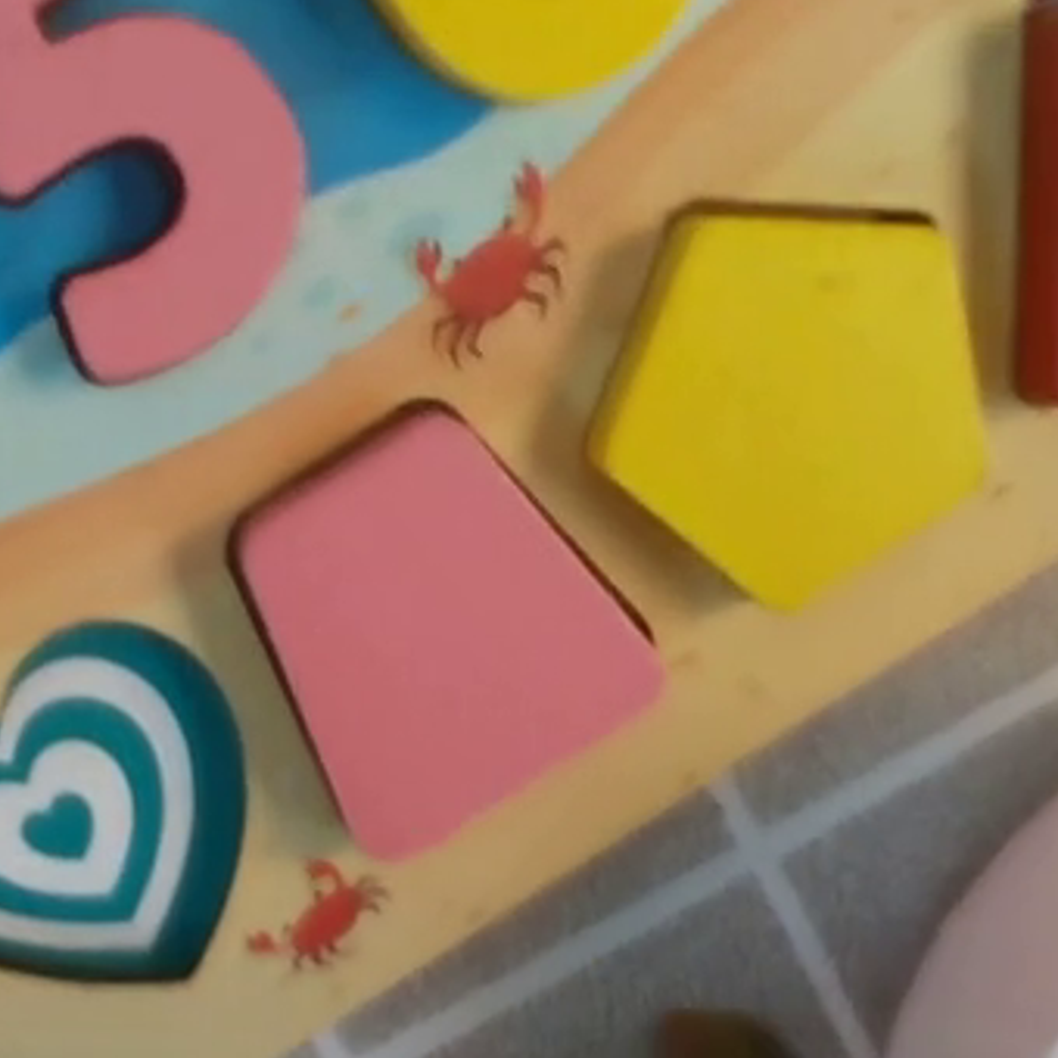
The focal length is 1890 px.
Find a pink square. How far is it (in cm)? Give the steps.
Pixel: (455, 648)
Opposite edges: (325, 469), (529, 782)
Span in the image = √((529 − 325)² + (782 − 469)²) = 374 px
Actual span ≈ 3.4 cm
Distance from the camera = focal length × actual span / span in the image = 1890 × 3.4 / 374 = 17.2 cm
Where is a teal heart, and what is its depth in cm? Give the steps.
Pixel: (60, 835)
Opposite edges: (52, 639), (52, 975)
Span in the image = 975 − 639 = 336 px
Actual span ≈ 3.4 cm
Distance from the camera = focal length × actual span / span in the image = 1890 × 3.4 / 336 = 19.1 cm
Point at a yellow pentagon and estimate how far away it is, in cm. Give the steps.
Pixel: (791, 409)
Opposite edges: (788, 213), (788, 608)
Span in the image = 608 − 213 = 395 px
Actual span ≈ 3.4 cm
Distance from the camera = focal length × actual span / span in the image = 1890 × 3.4 / 395 = 16.3 cm
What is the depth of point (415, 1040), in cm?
19.2
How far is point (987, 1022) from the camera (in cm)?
17.8
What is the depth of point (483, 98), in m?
0.16
